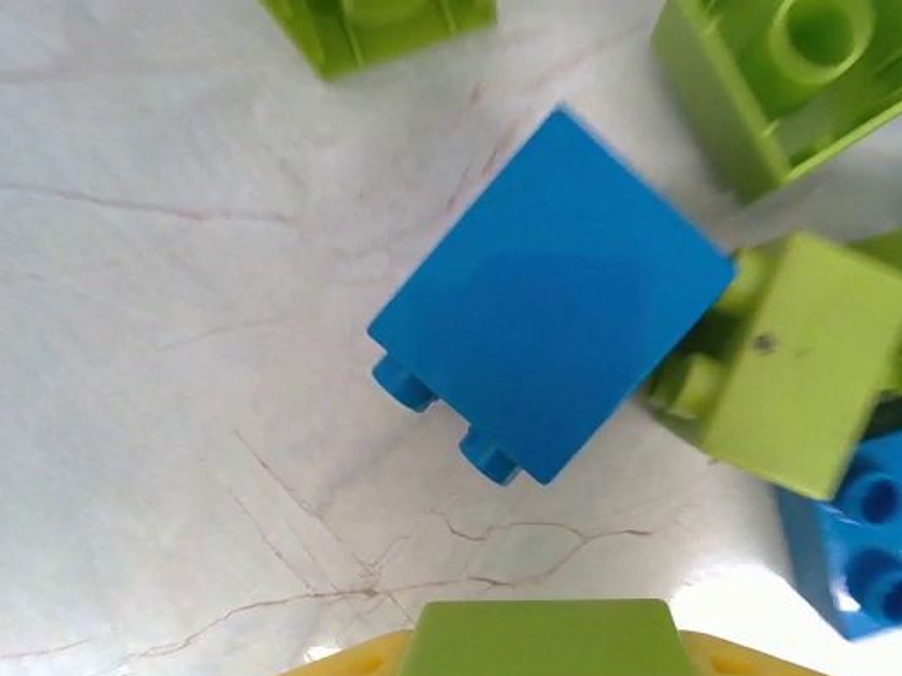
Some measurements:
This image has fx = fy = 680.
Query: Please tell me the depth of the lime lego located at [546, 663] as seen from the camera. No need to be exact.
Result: 73mm
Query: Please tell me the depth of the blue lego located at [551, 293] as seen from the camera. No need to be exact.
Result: 87mm
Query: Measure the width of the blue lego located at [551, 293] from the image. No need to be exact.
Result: 38mm
